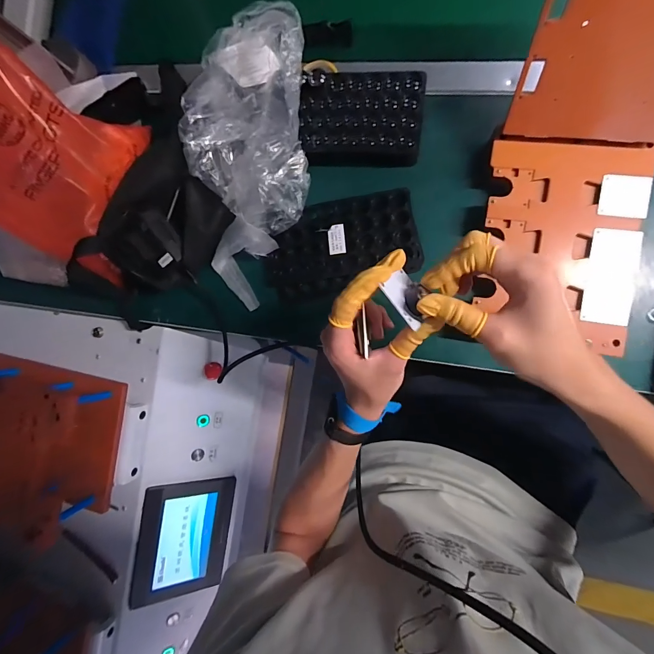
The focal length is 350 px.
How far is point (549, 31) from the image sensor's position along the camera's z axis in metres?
0.314

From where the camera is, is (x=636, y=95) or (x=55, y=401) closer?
(x=636, y=95)

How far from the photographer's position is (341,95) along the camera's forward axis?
0.436 m

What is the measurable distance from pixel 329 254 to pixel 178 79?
0.981ft

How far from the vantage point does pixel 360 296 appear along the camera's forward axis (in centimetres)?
27.0

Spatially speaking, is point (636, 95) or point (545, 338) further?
point (636, 95)

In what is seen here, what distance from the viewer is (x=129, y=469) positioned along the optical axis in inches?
20.98

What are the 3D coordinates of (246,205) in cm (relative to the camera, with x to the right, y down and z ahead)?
(-10.6, -16.1, 45.7)

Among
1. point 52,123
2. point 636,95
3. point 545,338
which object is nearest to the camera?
point 545,338

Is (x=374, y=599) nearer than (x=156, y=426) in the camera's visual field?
Yes

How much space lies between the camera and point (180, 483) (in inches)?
22.74

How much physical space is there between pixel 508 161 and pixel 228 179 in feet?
1.097

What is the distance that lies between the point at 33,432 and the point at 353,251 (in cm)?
43.8

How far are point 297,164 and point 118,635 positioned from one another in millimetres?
743

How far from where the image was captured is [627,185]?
37.5 centimetres

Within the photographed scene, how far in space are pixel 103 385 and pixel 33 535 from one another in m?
0.178

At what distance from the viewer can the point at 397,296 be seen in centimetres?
27.2

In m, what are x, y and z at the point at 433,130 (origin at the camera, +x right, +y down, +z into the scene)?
(0.143, -0.262, 0.455)

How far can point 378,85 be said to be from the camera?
42.7 centimetres

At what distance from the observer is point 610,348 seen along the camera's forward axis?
38.2cm

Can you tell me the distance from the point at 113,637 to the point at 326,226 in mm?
696

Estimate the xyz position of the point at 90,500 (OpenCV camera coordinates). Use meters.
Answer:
(-0.332, 0.243, 0.495)

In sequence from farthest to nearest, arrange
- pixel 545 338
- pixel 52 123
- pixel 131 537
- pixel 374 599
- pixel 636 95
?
pixel 131 537, pixel 52 123, pixel 636 95, pixel 374 599, pixel 545 338
